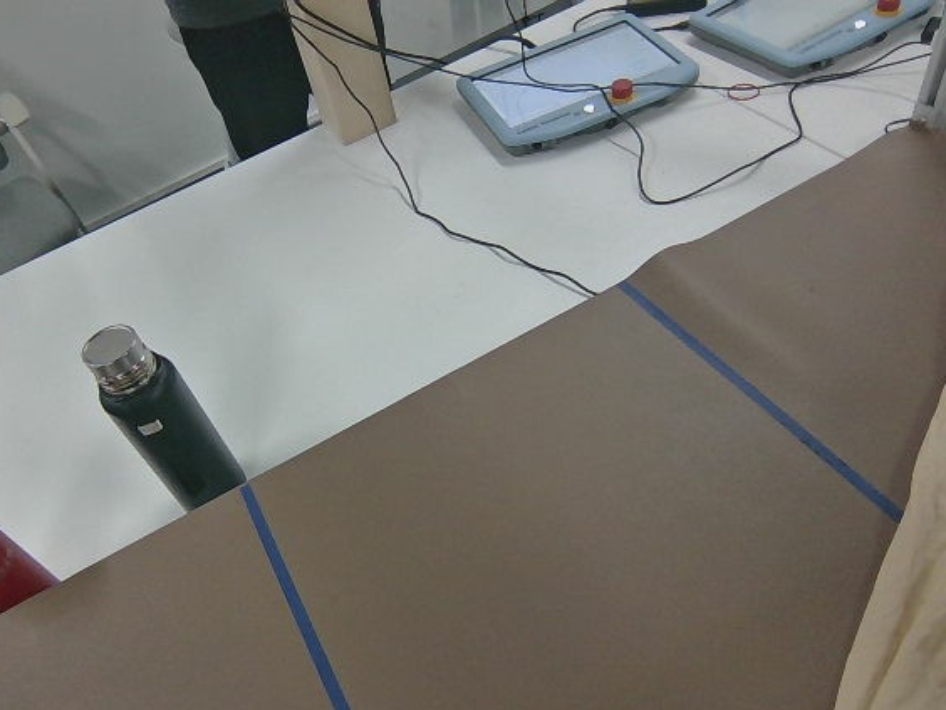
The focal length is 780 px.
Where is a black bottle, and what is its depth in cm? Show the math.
Pixel: (146, 395)
Endpoints: (126, 437), (192, 393)
Size in the image = sqrt((192 - 126)^2 + (437 - 393)^2) = 79 px
True size ≈ 6.7 cm
Distance = focal length * true size / size in the image = 780 * 6.7 / 79 = 66.2 cm
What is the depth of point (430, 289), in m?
0.954
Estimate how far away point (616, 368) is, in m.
0.681
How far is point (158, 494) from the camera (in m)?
0.833
